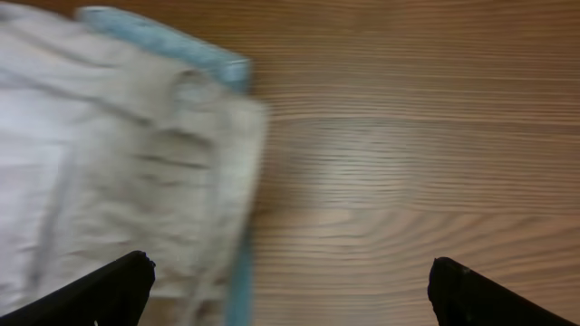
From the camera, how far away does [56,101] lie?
0.195 metres

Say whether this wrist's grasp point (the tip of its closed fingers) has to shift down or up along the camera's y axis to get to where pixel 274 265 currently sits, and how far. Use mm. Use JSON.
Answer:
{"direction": "down", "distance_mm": 63}

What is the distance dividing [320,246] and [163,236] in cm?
14.2

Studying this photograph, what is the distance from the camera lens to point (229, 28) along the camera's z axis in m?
0.275

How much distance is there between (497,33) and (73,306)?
0.373 metres

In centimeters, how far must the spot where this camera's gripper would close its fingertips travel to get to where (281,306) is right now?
21.2

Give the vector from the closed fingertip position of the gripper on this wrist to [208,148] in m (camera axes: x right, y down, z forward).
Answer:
(-0.058, -0.045, 0.117)

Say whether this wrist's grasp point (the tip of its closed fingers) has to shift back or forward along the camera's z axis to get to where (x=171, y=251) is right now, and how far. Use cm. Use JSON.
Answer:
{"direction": "forward", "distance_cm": 11.4}

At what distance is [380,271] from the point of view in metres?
0.285

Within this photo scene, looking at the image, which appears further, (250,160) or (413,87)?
(413,87)

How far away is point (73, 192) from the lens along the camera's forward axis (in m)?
0.203

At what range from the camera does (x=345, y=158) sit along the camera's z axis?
28.2 centimetres

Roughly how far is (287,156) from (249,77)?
0.270ft

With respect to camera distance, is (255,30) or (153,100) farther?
(255,30)

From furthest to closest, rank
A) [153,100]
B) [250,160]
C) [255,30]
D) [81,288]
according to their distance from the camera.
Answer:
[255,30] → [250,160] → [153,100] → [81,288]

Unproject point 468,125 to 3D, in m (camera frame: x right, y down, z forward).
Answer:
(0.175, -0.038, 0.287)

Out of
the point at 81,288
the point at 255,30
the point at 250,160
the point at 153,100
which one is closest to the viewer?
the point at 81,288

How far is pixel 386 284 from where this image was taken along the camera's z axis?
0.936ft

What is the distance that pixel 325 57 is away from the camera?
28.0cm

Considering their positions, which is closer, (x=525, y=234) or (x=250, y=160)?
(x=250, y=160)

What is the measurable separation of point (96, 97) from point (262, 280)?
0.205 meters

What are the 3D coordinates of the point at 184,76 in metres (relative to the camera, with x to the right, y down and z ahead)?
(-0.072, -0.059, 0.198)

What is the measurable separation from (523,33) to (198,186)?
33.9 centimetres

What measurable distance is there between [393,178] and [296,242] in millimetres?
112

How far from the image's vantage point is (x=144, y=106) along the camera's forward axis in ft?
0.648

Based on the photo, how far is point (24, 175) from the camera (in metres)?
0.201

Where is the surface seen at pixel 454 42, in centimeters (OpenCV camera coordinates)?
(16.0, -11.9, 28.5)
